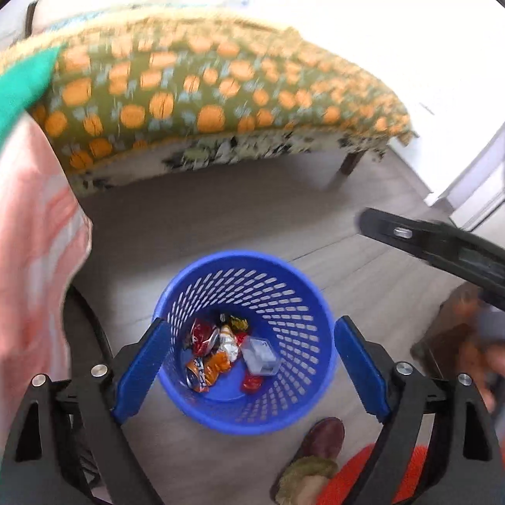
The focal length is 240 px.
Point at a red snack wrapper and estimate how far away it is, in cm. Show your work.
Location: (205, 333)
Opposite edges: (190, 334), (214, 344)
Size in pixels = √((214 - 190)² + (344 - 334)²) = 26 px
Actual size ≈ 4.9 cm
Distance from the camera = focal length × actual size / size in pixels = 240 × 4.9 / 26 = 45.2 cm
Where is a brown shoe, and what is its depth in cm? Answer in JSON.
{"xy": [323, 441], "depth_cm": 39.6}
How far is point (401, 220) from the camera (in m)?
0.116
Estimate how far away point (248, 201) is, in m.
0.759
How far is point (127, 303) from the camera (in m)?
0.499
